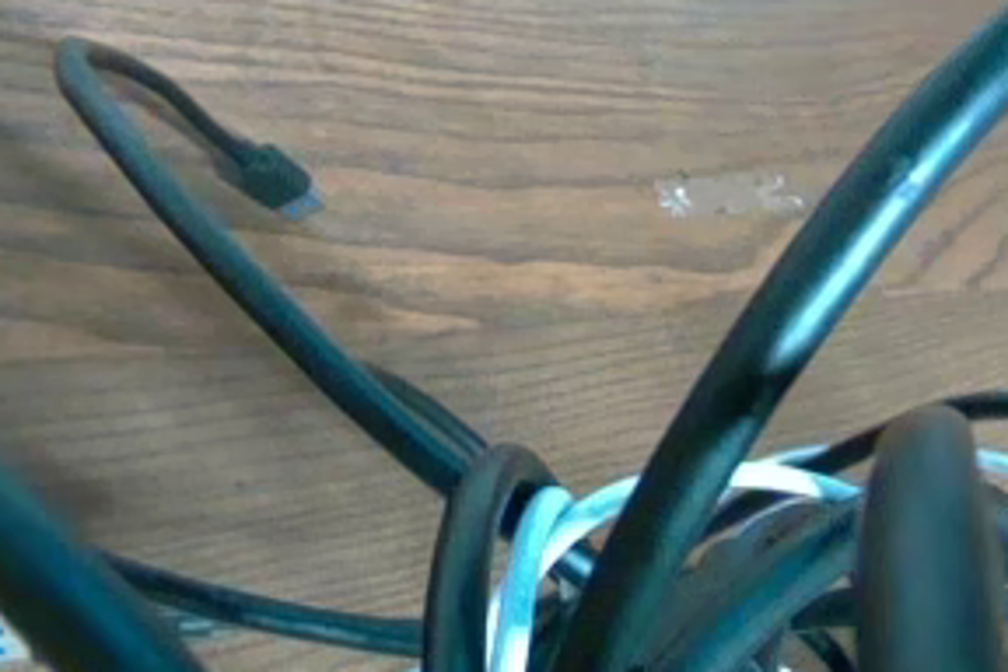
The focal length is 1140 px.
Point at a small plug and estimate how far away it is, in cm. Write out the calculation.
Pixel: (271, 180)
Endpoints: (241, 155), (314, 210)
Apparent size = √((314 - 241)² + (210 - 155)²) = 91 px
Physical size ≈ 2.5 cm
Distance = focal length · physical size / apparent size = 1140 · 2.5 / 91 = 31.3 cm
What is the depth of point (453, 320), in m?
0.341
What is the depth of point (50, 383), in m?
0.266
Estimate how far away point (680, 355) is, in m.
0.396
